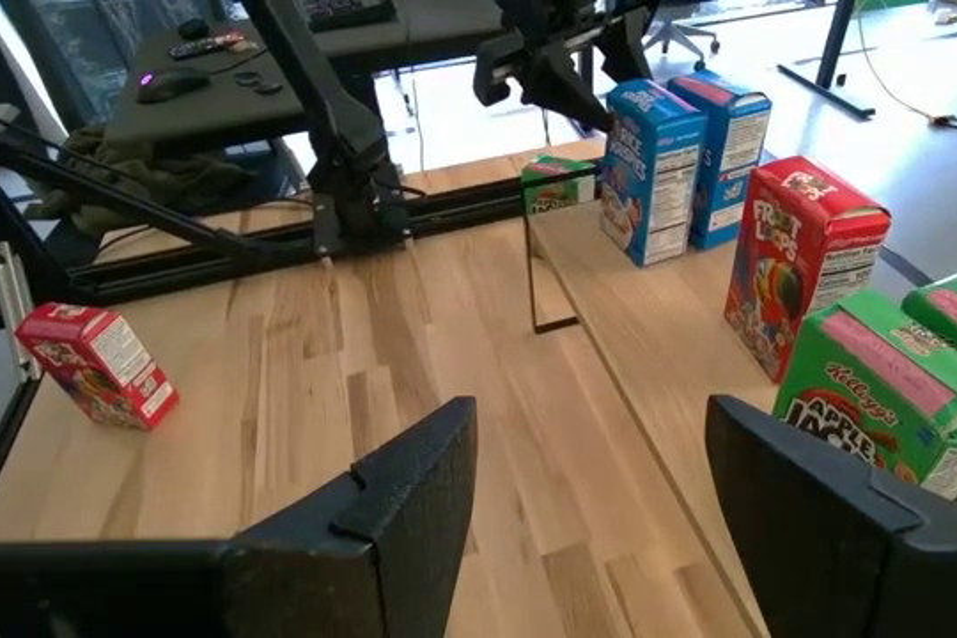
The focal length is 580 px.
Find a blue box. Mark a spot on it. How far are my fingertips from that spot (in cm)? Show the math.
Where the fingertips would meet: pixel (599, 417), depth ≈ 10.9 cm
Blue box: pixel (649, 165), depth ≈ 40.7 cm
Ahead = object depth − fingertip depth = 40.7 − 10.9 = 29.8 cm
Right of the fingertips ≈ 6.4 cm
Down from the fingertips ≈ -12.8 cm
Straight-line distance = √(ahead² + right² + down²) = √(29.8² + 6.4² + (-12.8)²) = 33.1 cm
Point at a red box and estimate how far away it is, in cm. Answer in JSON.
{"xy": [814, 224], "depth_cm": 30.2}
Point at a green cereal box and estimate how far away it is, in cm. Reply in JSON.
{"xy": [881, 392], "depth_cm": 22.1}
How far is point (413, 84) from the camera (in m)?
3.314
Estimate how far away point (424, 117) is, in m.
3.000
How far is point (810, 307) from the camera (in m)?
0.324
